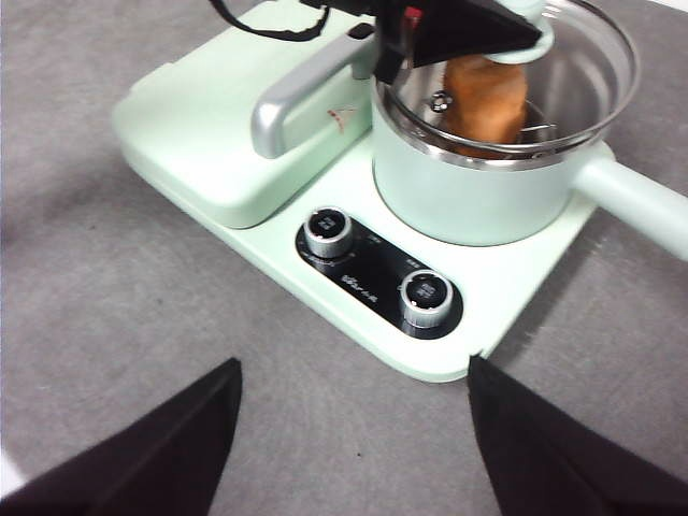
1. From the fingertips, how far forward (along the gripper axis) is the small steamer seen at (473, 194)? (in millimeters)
190
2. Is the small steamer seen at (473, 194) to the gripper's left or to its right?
right
